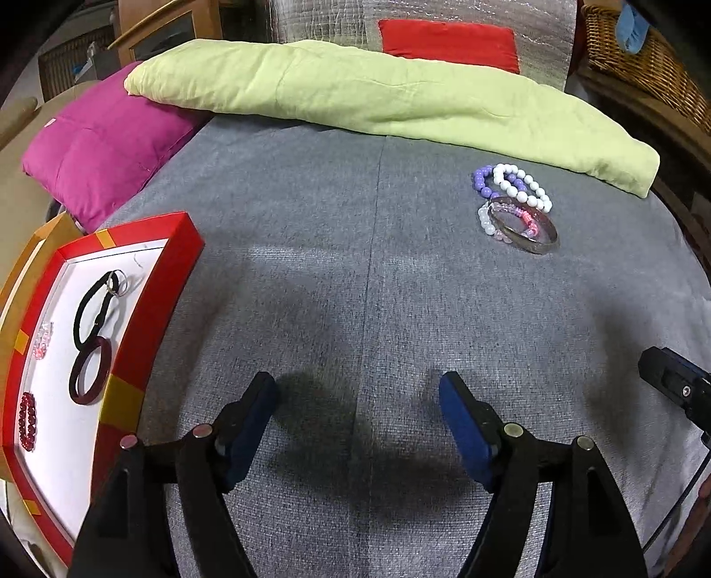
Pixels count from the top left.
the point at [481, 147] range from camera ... 10.6 inches.
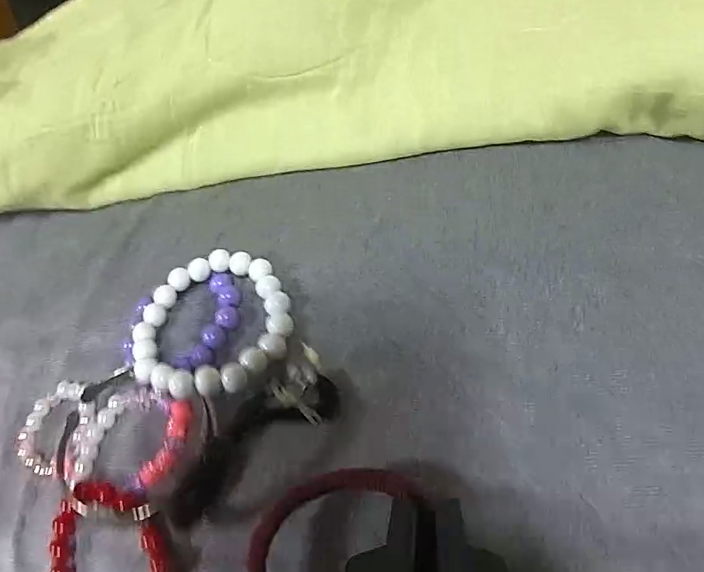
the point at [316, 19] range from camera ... 9.6 inches.
